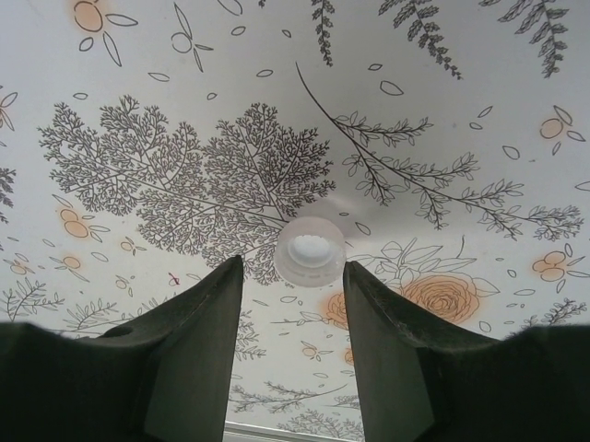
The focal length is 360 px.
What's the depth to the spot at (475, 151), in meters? Approximately 0.134 m
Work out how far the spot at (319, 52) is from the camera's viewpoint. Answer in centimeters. Approximately 12.0 cm
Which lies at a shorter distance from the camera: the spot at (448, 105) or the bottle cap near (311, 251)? The spot at (448, 105)
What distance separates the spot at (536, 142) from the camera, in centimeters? Approximately 13.0 cm
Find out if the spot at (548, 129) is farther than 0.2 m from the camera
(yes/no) No
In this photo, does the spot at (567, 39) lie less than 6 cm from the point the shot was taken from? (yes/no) No
